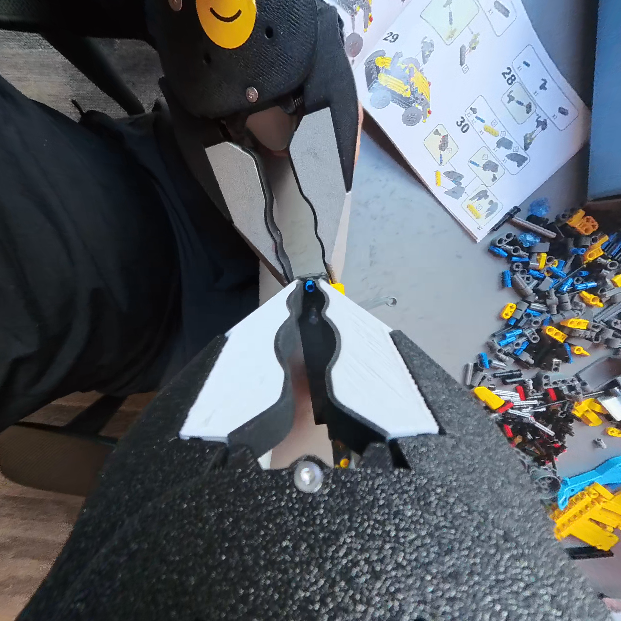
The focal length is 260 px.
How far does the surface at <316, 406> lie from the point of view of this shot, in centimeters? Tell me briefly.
Seen from the camera, the surface at <316, 406> lies at a depth of 17.4 cm.
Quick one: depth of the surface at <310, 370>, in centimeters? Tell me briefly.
The surface at <310, 370> has a depth from the camera of 17.0 cm.
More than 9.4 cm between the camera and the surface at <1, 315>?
yes
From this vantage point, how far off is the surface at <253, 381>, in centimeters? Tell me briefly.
The range from the camera to the surface at <253, 381> is 7.7 cm.
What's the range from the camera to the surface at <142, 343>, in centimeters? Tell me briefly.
Along the camera's viewing axis, the surface at <142, 343> is 32.5 cm out.
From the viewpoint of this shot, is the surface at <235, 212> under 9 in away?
yes
